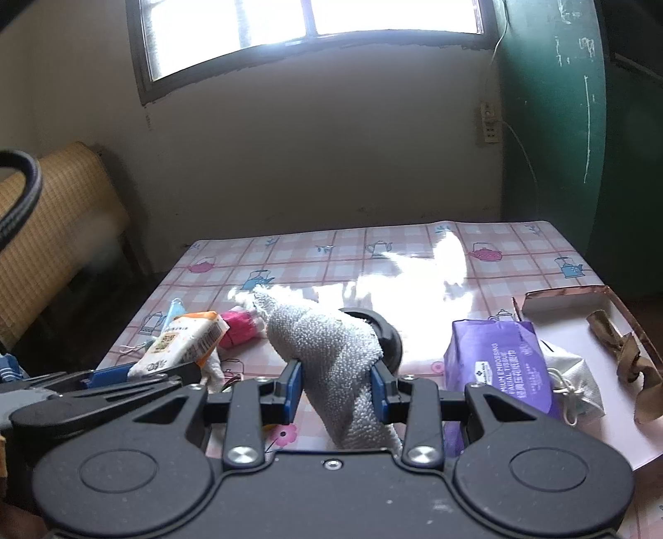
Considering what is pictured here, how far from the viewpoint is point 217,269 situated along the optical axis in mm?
624

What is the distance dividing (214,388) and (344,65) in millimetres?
1100

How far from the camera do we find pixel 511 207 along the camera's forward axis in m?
1.099

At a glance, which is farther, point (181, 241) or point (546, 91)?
point (181, 241)

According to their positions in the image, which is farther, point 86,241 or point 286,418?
point 86,241

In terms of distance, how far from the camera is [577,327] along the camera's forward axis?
342mm

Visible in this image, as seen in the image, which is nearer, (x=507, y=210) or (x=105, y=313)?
(x=507, y=210)

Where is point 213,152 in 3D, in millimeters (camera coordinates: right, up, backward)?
(-482, 558, -1079)

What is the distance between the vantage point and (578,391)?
23.1 centimetres

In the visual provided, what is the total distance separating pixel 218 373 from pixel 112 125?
51.42 inches

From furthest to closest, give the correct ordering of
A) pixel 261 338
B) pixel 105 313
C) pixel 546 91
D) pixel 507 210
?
1. pixel 105 313
2. pixel 507 210
3. pixel 546 91
4. pixel 261 338

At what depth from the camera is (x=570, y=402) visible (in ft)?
0.767

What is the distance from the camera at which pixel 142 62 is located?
81.1 centimetres

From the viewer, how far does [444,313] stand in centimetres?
43.2

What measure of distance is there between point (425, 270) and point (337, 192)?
77.8 centimetres

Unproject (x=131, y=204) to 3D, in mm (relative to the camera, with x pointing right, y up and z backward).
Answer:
(-947, 411, -1179)

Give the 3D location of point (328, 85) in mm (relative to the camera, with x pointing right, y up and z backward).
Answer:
(-20, 751, -945)

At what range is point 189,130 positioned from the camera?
39.99 inches

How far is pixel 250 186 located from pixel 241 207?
104 mm

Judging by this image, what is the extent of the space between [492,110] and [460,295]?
0.923 m

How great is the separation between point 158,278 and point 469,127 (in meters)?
1.589

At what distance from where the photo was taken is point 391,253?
57.8cm

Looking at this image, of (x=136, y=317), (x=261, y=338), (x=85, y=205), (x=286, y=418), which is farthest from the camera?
(x=85, y=205)
